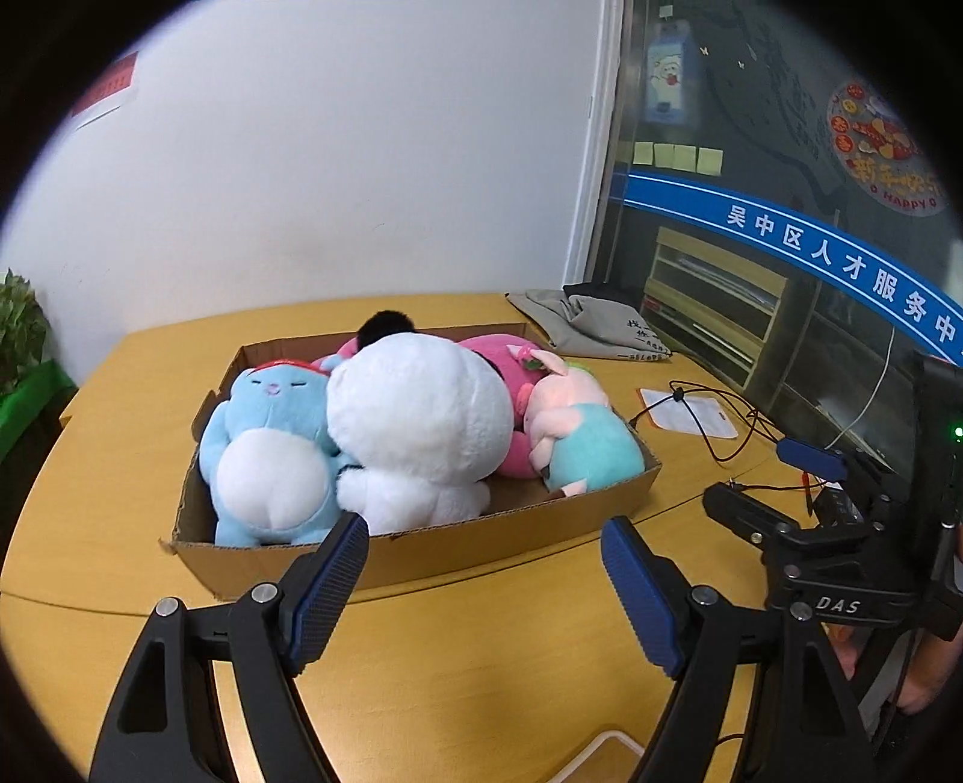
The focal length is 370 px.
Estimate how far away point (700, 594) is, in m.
0.071
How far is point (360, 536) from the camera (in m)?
0.113
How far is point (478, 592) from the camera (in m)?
0.299
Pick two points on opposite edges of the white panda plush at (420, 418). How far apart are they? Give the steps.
Physical span ≈ 15.2 cm
Opposite edges: (328, 430), (512, 407)
Apparent span = sqrt((512 - 328)^2 + (430 - 407)^2) = 185 px
